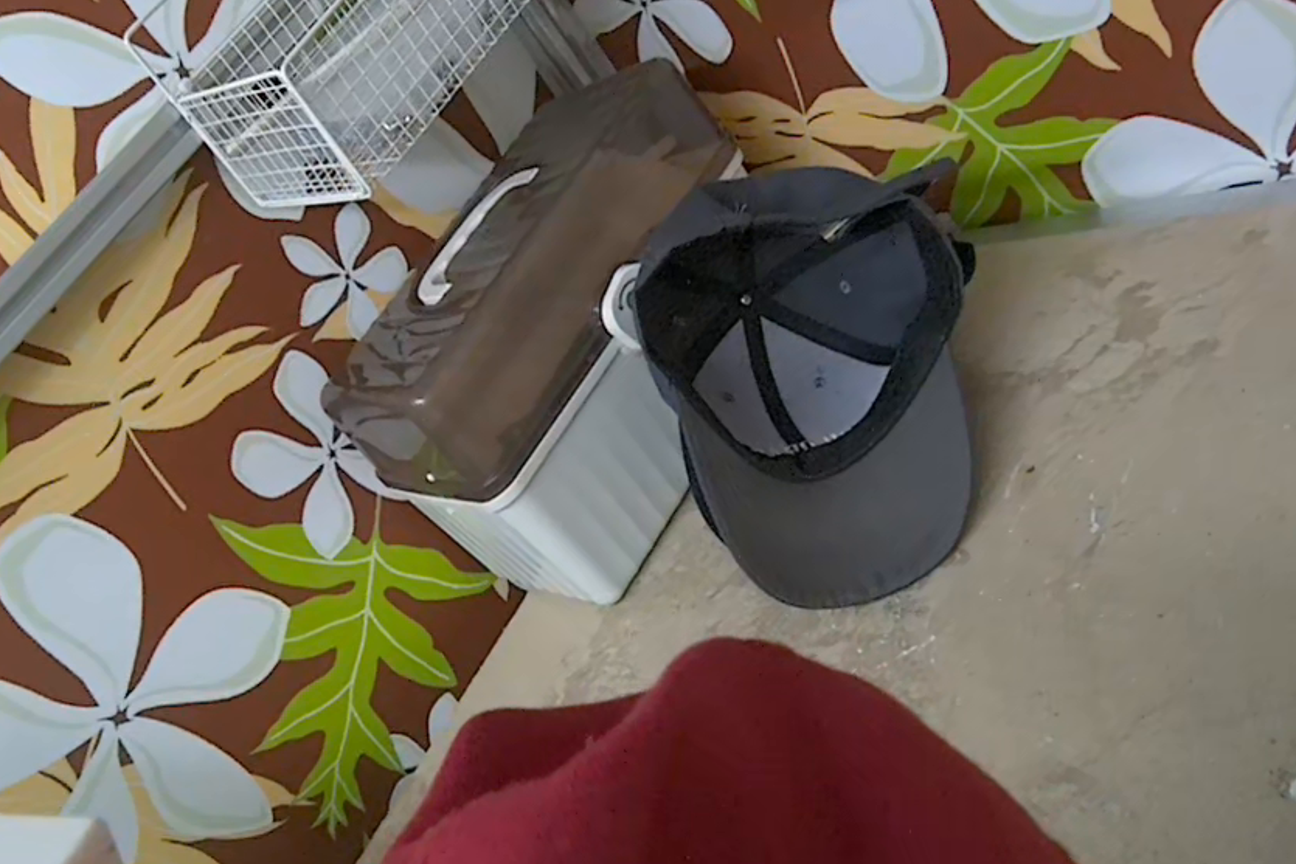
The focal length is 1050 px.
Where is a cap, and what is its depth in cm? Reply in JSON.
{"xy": [803, 272], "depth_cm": 68.7}
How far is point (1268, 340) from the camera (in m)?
0.542
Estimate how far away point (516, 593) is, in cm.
91.2
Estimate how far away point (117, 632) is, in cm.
71.4
